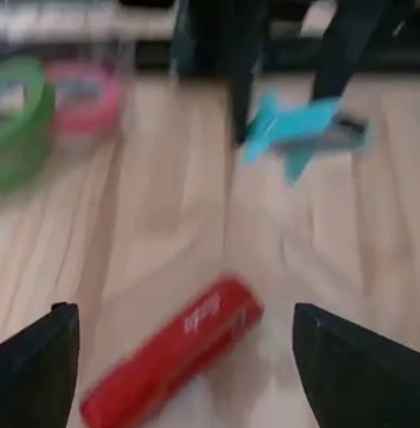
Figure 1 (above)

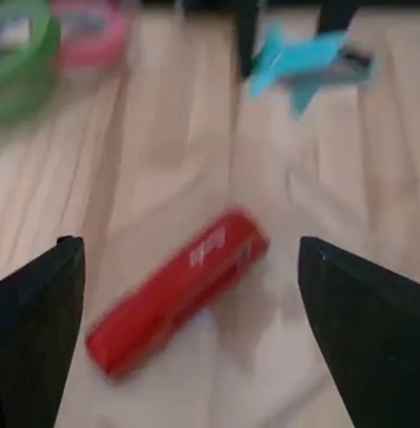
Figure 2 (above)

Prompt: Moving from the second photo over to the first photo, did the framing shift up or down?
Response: Up

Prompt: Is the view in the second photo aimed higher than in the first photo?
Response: No

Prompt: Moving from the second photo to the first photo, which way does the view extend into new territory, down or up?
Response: Up

